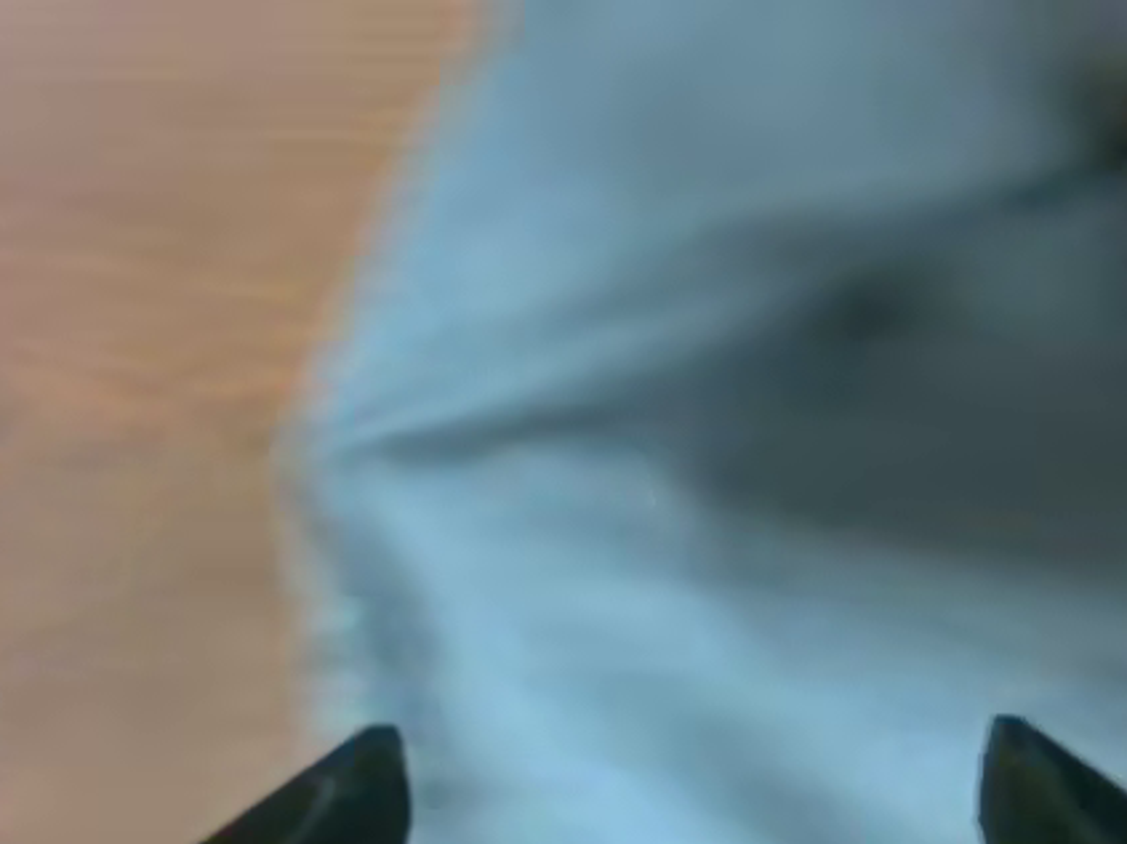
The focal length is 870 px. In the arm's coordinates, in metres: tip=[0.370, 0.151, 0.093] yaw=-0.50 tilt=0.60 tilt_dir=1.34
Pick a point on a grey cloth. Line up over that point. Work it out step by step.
Grey cloth: pixel (869, 424)
Where the gripper would land: (769, 698)
Error right in the image ≈ 0.023 m
Error up in the image ≈ 0.062 m
Image right, in the arm's axes = (cos(yaw), sin(yaw)) = (cos(-0.50), sin(-0.50)) = (0.878, -0.479)
Image up, in the arm's axes = (-sin(yaw), cos(yaw)) = (0.479, 0.878)
Move = error right · image right + error up · image up = 0.023 · (0.878, -0.479) + 0.062 · (0.479, 0.878) = (0.050, 0.043) m
Goal = tip + move = (0.370, 0.151) + (0.050, 0.043) = (0.420, 0.194) m
Distance to move = √(0.050² + 0.043²) = 0.066 m
Already lined up (within 0.02 m)? 0.066 ≥ 0.02, so no
